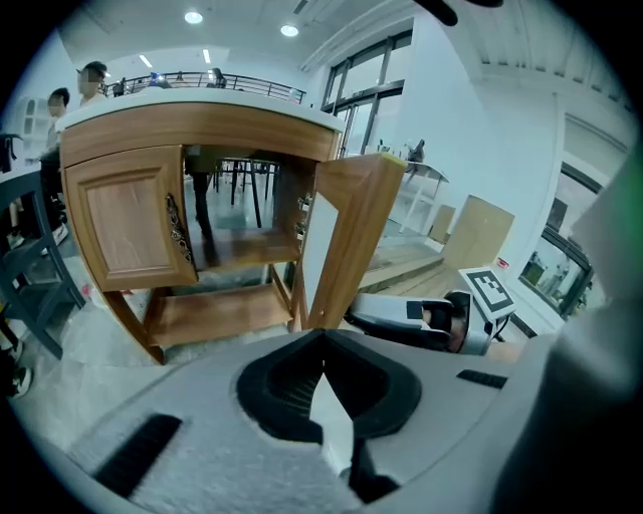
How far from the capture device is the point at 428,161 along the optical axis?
168.5cm

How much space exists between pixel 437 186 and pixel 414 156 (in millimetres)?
491

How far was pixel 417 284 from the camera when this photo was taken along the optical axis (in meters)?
1.045

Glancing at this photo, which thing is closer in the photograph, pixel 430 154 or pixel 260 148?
pixel 260 148

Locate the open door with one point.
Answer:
(351, 231)

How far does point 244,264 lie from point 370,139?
3.765 meters

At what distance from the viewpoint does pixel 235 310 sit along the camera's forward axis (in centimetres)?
53.1

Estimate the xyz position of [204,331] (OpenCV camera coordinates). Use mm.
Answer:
(-413, 278, 422)

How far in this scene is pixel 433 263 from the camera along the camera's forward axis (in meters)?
1.324

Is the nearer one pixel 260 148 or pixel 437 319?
pixel 437 319

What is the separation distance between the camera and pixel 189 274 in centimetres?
26.7

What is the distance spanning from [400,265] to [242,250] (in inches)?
40.60

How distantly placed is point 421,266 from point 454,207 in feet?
3.821

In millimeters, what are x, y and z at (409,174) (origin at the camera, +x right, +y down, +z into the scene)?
(1089, -983, 1596)

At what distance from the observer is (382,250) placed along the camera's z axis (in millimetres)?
1198

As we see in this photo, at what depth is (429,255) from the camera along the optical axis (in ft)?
4.696

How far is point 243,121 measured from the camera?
7.56 inches

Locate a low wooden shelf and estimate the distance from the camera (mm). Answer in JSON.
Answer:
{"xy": [216, 306], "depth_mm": 517}

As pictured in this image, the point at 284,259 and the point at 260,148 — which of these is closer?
the point at 260,148
